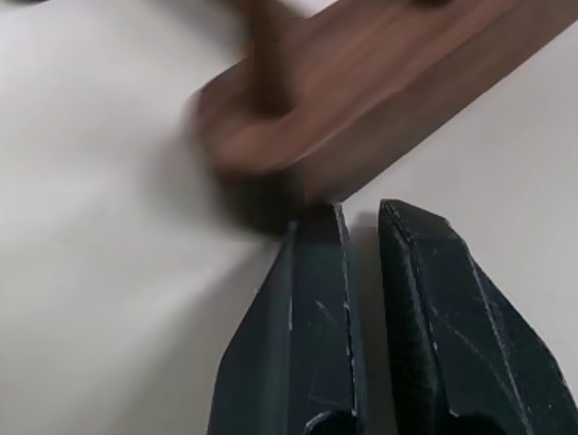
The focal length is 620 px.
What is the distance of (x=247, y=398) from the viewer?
64mm

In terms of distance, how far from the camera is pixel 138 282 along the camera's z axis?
100 millimetres

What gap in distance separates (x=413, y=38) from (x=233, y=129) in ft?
0.114

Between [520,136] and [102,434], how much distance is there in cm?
8.4

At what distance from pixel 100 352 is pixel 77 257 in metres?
0.018

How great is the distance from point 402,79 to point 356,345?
0.048 metres

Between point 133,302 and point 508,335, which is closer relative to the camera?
point 508,335

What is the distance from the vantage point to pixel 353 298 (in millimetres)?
74

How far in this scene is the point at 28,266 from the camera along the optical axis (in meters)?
0.103

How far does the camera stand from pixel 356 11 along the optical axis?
0.105 metres

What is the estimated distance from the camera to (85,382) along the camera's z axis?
0.302 ft

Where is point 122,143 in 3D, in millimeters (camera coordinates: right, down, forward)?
(-31, -14, 116)

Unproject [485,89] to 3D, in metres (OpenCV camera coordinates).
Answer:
(0.038, -0.025, 0.117)

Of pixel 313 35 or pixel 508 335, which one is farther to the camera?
pixel 313 35

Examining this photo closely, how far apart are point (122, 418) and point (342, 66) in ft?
0.206

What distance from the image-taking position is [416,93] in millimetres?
101

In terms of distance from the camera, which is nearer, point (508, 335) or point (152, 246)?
point (508, 335)

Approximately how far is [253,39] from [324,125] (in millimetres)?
17

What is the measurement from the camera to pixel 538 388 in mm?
63

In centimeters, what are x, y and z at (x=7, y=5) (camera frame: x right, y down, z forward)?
(-7.1, -5.4, 15.3)

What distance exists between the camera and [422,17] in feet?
0.342
